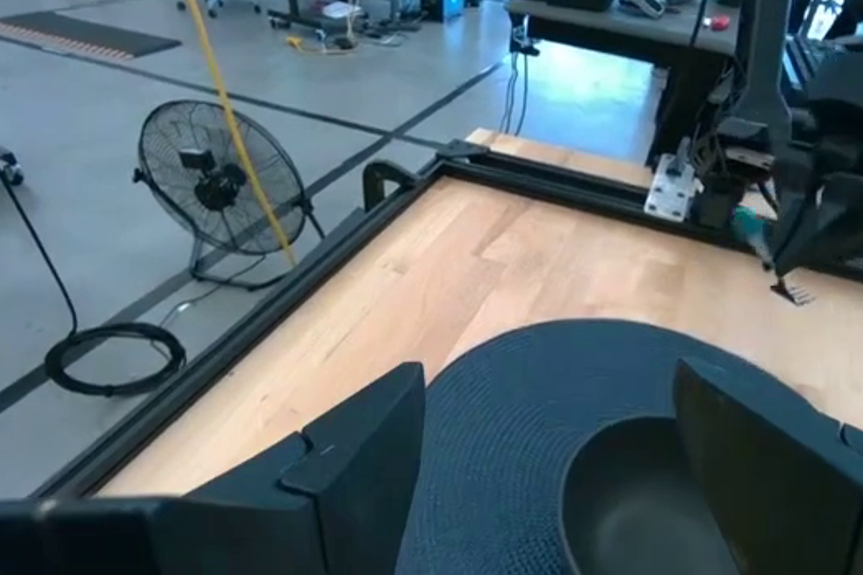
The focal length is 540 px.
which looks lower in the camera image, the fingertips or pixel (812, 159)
The fingertips.

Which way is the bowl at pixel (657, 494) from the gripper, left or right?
Right.

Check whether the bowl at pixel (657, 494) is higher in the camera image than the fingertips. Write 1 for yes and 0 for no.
0.

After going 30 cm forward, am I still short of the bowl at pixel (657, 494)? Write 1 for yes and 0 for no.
0

